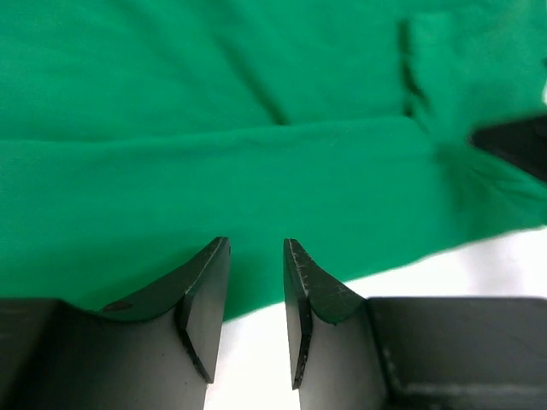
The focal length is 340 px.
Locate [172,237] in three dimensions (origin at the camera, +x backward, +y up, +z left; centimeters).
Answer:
(-16.9, -1.5, 4.8)

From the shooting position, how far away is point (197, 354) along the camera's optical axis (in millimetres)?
97

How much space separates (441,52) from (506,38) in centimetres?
8.8

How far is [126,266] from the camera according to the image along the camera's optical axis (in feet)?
0.522

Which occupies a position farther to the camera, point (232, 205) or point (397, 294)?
point (397, 294)

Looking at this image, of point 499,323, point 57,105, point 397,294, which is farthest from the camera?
point 397,294

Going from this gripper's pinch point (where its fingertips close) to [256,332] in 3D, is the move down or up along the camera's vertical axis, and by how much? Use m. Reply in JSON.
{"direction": "down", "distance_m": 0.058}

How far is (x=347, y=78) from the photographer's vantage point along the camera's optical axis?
0.704ft

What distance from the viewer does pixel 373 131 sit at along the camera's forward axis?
230 millimetres

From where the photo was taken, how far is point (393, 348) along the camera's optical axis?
3.5 cm

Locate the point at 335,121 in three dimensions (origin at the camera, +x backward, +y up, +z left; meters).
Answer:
(-0.212, 0.055, -0.043)

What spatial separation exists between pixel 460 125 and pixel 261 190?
19.3 centimetres

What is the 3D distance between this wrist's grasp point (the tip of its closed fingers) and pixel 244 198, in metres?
0.044

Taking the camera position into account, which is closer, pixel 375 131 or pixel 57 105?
pixel 57 105

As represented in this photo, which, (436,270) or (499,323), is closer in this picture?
(499,323)

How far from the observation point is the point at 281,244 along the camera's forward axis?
20.2cm

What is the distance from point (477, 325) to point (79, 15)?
0.176 m

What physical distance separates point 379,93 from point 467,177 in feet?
0.412

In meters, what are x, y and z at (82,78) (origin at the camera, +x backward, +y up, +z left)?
(-0.144, 0.057, 0.080)

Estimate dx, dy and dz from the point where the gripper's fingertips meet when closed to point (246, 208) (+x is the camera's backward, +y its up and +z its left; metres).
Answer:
(-0.039, 0.016, 0.006)

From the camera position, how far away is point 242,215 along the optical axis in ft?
0.615

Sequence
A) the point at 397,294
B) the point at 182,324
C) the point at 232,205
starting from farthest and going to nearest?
the point at 397,294 → the point at 232,205 → the point at 182,324

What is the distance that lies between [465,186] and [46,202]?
0.305 m

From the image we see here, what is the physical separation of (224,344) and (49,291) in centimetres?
9.4

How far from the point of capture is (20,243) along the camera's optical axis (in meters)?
0.138

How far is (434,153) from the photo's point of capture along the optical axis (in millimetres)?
264

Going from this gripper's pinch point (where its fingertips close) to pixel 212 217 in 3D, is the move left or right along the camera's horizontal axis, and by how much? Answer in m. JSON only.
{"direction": "left", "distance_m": 0.024}
